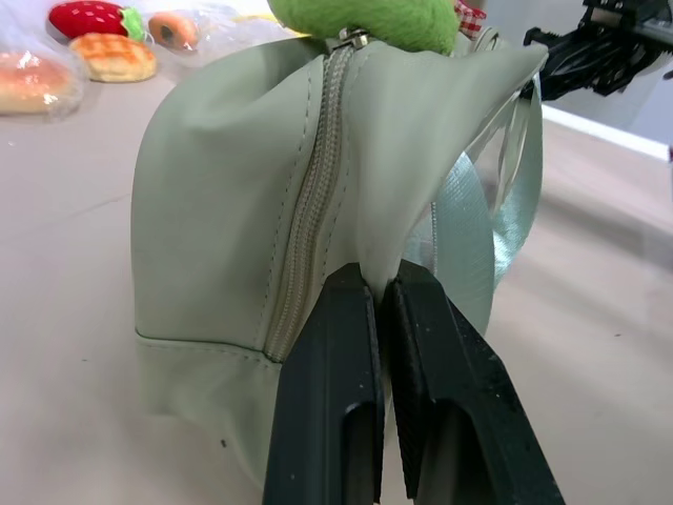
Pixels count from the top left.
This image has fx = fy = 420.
### Along the viewing direction, how far away is pixel (97, 114) (centimetres)? Round it.
38 centimetres

### Find the depth of pixel (630, 315). (in centimetres) Round it.
30 centimetres

### Please estimate how far pixel (97, 114) lies from pixel (202, 358). (in centimetres) Round it.
35 centimetres

### What's the distance between pixel (630, 315) and pixel (510, 334) (centimetres)? Round it.
11 centimetres

### Estimate the extra distance from the camera to pixel (146, 61) compared with pixel (617, 398). (in centimetres) Round it.
22 centimetres

### does pixel (510, 334) sit further than 14 centimetres away from the lens
yes

### Find the real distance, not the image one, between pixel (146, 61) and pixel (617, 398). (in centimetres) Round it.
53 centimetres

